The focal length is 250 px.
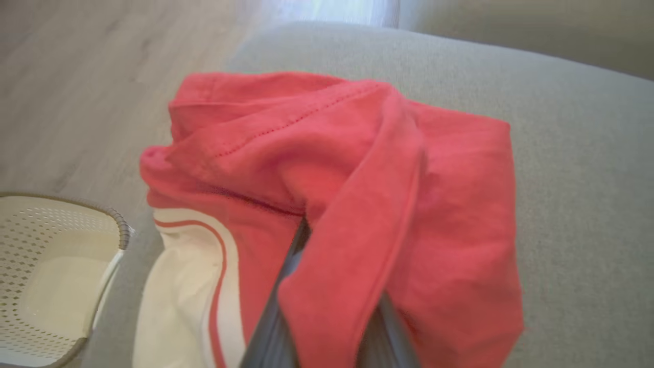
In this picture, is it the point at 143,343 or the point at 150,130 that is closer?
the point at 143,343

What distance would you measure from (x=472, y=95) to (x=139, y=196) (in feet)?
2.181

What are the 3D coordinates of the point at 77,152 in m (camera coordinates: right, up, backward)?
(-0.634, 0.109, -0.606)

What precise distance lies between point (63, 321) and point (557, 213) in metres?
0.720

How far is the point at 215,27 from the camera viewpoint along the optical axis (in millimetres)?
816

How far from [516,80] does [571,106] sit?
48mm

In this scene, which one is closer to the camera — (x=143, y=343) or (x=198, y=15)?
(x=143, y=343)

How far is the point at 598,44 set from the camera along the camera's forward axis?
1.178 feet

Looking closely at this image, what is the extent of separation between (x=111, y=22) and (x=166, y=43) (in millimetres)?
254

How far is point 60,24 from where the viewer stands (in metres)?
0.804

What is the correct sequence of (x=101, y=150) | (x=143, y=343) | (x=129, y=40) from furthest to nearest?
1. (x=129, y=40)
2. (x=101, y=150)
3. (x=143, y=343)

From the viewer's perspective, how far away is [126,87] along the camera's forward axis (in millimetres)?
699

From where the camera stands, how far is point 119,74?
71.8cm

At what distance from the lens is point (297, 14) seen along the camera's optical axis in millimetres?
859

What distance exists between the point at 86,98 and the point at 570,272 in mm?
1035

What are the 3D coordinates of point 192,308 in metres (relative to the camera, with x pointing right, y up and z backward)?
(-0.064, -0.055, -0.118)

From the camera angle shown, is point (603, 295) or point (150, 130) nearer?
point (603, 295)

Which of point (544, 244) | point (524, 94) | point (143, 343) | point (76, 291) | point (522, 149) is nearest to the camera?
point (143, 343)

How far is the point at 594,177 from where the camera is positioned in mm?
165

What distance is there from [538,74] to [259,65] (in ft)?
0.823

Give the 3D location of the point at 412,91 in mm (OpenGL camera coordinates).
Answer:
(69, 84, -201)

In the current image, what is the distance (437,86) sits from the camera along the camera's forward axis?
20.4cm

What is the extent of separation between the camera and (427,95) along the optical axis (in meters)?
0.198
